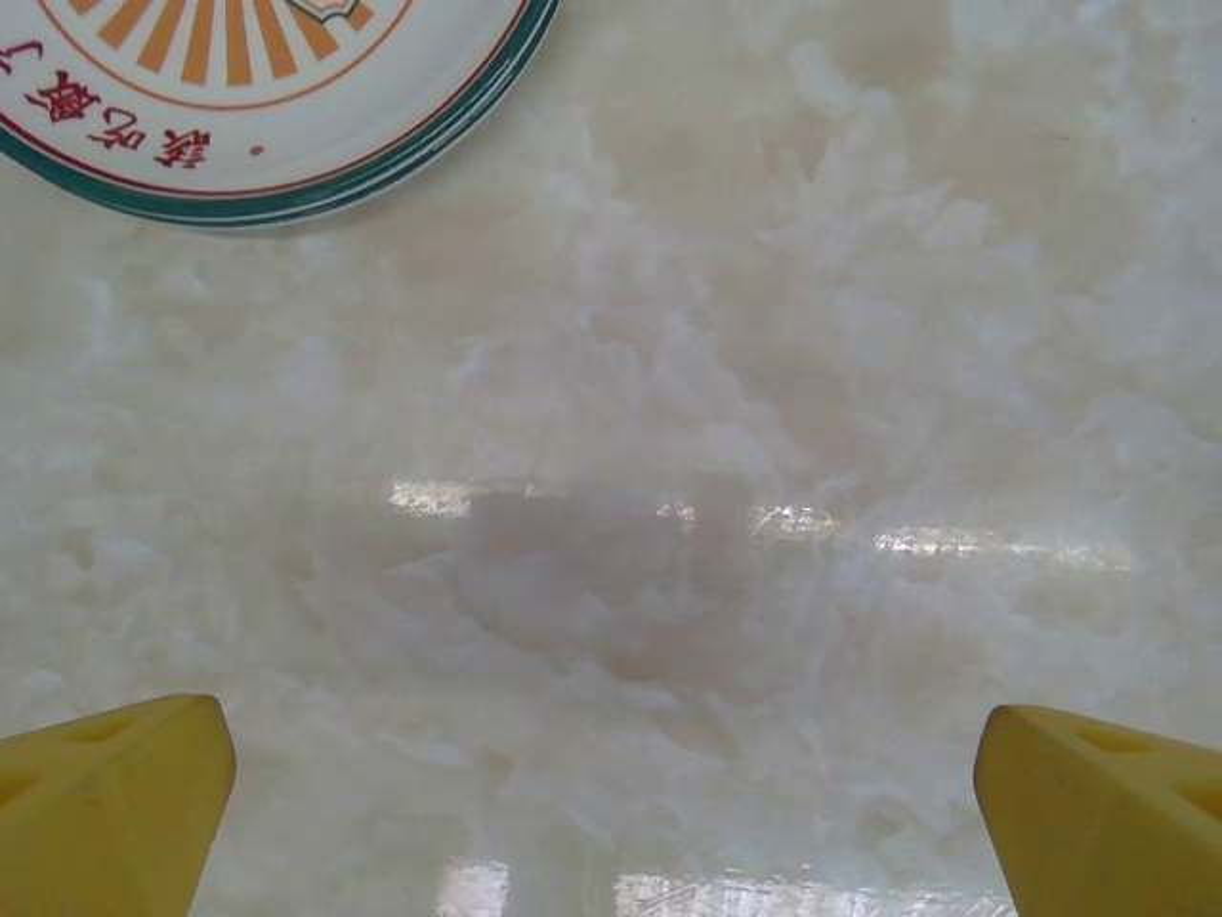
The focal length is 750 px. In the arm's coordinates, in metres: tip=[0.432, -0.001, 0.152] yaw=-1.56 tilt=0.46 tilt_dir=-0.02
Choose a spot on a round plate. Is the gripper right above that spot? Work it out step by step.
Round plate: at (176, 109)
Going straight down, the gripper lands at: (595, 579)
Error right in the picture ≈ -0.126 m
Error up in the picture ≈ 0.138 m
Picture right, in the arm's axes = (cos(yaw), sin(yaw)) = (cos(-1.56), sin(-1.56)) = (0.011, -1.000)
Picture up, in the arm's axes = (-sin(yaw), cos(yaw)) = (1.000, 0.011)
Move = error right × picture right + error up × picture up = -0.126 × (0.011, -1.000) + 0.138 × (1.000, 0.011) = (0.137, 0.128) m
Goal = tip + move = (0.432, -0.001) + (0.137, 0.128) = (0.569, 0.127) m
Length of the move = √(0.137² + 0.128²) = 0.187 m
Lined up (within 0.02 m)? 0.187 ≥ 0.02, so no
